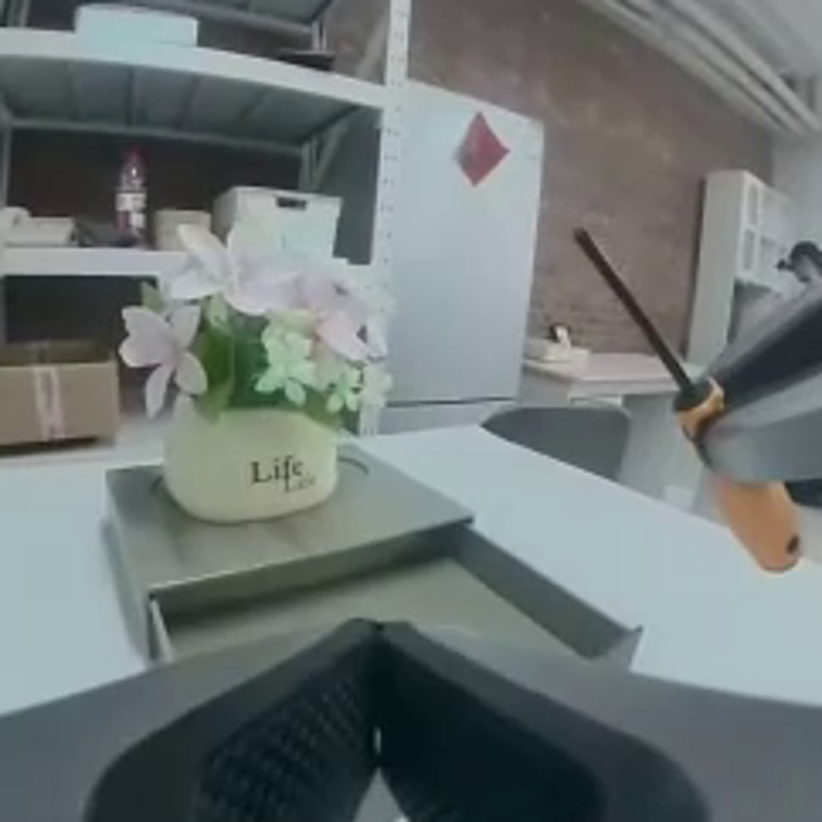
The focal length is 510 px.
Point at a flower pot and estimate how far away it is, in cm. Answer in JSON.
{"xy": [232, 467], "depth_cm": 32.2}
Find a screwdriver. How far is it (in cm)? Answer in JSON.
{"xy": [762, 511], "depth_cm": 16.0}
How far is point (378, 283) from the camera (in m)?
1.185
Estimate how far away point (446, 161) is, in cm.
127.2
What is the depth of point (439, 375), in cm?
142.2
